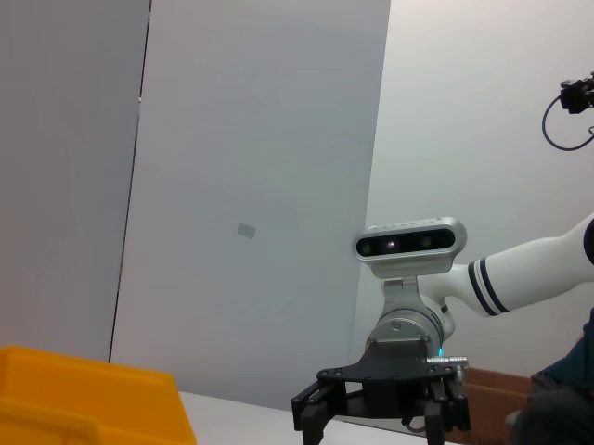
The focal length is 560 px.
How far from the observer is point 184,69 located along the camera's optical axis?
0.931 m

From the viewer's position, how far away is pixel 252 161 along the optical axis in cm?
94.5

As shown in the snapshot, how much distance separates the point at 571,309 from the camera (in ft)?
8.973

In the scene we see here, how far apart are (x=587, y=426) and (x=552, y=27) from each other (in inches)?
76.65

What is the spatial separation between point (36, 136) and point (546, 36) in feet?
8.947

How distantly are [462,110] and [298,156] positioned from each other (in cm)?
202.4

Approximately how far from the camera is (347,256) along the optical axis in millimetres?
964

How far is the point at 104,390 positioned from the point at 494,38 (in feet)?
8.917

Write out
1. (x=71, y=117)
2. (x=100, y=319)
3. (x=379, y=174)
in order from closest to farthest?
1. (x=71, y=117)
2. (x=100, y=319)
3. (x=379, y=174)

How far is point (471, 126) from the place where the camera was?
274.7 cm

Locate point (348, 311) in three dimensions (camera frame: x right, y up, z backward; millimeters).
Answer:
(98, -148, -967)

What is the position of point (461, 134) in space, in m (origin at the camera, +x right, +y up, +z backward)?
(0.824, 0.439, -2.743)

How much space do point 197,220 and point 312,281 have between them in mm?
220

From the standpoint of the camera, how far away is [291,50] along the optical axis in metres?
0.942

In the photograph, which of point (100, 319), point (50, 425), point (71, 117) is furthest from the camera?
point (100, 319)

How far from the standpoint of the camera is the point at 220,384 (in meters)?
0.956

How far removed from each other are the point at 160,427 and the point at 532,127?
2.642 meters

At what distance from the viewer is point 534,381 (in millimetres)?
2070

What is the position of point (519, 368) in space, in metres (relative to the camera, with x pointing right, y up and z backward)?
(1.089, -0.684, -2.723)

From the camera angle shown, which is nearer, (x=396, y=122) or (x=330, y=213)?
(x=330, y=213)

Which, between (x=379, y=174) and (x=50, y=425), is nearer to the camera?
(x=50, y=425)

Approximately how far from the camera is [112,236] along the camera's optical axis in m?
0.899

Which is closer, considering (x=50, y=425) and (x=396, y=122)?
(x=50, y=425)
